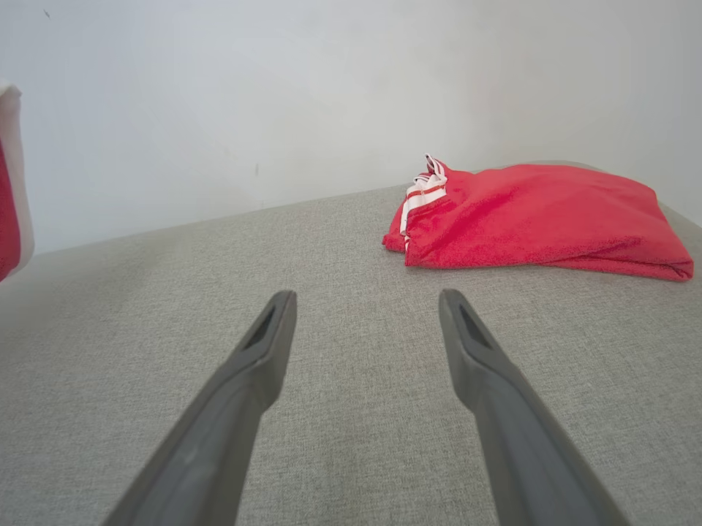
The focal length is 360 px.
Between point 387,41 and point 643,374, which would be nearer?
point 643,374

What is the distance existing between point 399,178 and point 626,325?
40.0 cm

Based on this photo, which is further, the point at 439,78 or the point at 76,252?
the point at 439,78

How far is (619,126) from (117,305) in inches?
26.23

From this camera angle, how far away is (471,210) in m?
0.26

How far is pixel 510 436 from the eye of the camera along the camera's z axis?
0.214 ft

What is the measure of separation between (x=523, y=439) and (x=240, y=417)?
5.3cm

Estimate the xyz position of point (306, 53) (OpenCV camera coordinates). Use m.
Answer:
(-0.057, -0.264, 0.451)

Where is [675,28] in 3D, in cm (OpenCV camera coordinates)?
(43.0, -31.2, 42.5)

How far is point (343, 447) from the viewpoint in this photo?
172 mm

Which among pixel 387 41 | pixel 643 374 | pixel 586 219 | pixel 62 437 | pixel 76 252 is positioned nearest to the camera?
pixel 643 374

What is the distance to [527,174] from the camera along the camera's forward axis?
0.30 m

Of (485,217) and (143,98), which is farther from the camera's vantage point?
(143,98)

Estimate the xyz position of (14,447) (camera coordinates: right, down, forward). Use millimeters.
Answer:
(-188, 103, 203)

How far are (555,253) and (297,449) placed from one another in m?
0.20

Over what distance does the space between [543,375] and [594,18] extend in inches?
19.34

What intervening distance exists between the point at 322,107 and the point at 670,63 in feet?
1.60

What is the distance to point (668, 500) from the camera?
131mm

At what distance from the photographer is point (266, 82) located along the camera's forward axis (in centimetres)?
47.0

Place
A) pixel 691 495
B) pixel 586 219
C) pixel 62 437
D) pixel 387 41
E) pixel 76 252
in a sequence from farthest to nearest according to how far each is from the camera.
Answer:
pixel 387 41 → pixel 76 252 → pixel 586 219 → pixel 62 437 → pixel 691 495

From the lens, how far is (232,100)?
48.3 centimetres

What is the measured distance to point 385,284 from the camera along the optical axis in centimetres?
25.2

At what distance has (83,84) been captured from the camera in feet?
1.53
